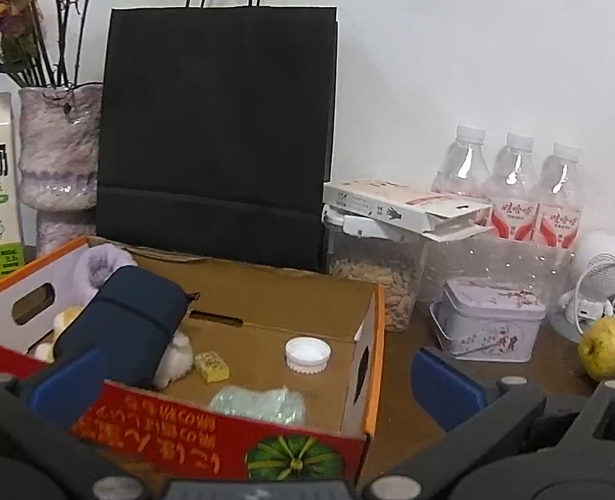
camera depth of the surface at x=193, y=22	43.3 centimetres
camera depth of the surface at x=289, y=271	46.9 centimetres
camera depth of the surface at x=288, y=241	48.1 centimetres
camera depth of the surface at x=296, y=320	48.5 centimetres
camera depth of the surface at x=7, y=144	47.0 centimetres
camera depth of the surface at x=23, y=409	7.0 centimetres
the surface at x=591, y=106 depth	49.7 centimetres
